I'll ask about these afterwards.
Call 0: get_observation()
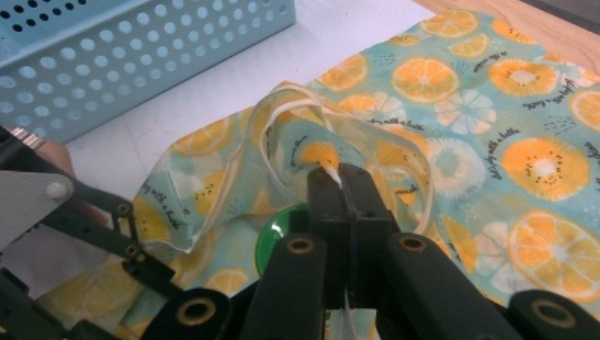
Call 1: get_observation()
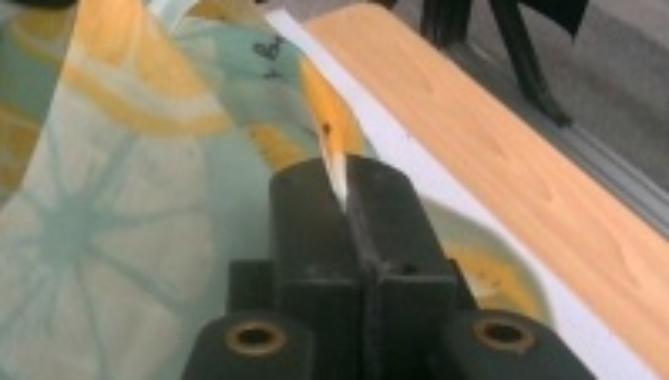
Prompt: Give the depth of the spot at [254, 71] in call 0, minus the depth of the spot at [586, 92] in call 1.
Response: -1.287 meters

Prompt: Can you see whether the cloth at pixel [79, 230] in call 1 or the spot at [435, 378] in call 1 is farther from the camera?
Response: The cloth at pixel [79, 230] in call 1

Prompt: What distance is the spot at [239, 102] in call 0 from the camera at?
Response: Around 0.288 meters

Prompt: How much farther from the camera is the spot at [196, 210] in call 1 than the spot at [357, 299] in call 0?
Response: 0.038 meters

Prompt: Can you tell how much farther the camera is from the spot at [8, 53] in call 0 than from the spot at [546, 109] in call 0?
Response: Around 0.131 meters

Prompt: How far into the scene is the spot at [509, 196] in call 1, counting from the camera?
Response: Around 0.543 meters

